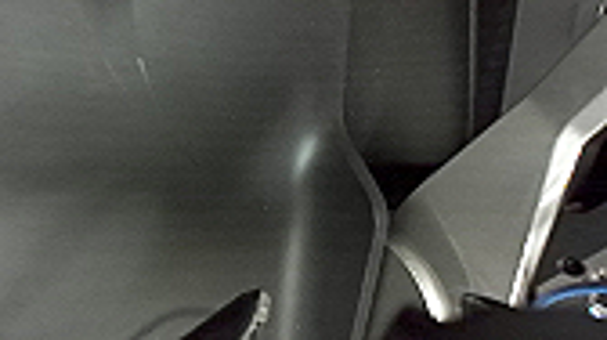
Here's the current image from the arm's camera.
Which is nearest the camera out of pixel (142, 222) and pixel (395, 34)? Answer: Pixel (142, 222)
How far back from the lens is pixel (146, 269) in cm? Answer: 16.0 cm
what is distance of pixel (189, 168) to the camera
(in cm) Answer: 16.4 cm
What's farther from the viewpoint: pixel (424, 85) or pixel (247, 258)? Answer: Pixel (424, 85)
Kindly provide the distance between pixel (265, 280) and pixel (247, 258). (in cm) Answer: 2.0 cm
